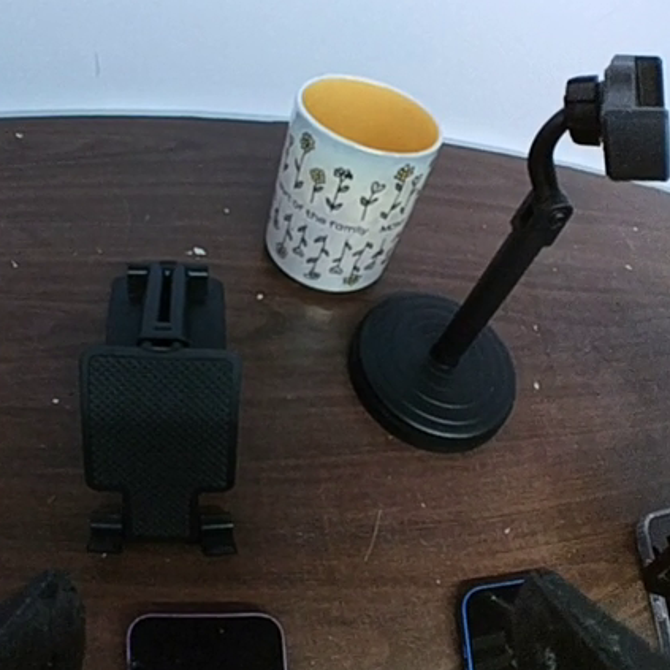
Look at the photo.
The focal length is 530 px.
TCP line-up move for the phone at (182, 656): Left 51 millimetres; down 128 millimetres
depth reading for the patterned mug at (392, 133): 322 millimetres
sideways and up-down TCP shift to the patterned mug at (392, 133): Right 58 millimetres; up 70 millimetres
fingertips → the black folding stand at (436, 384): 232 millimetres
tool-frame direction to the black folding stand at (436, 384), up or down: Down
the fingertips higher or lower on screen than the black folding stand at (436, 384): Lower
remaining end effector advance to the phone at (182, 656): 63 millimetres
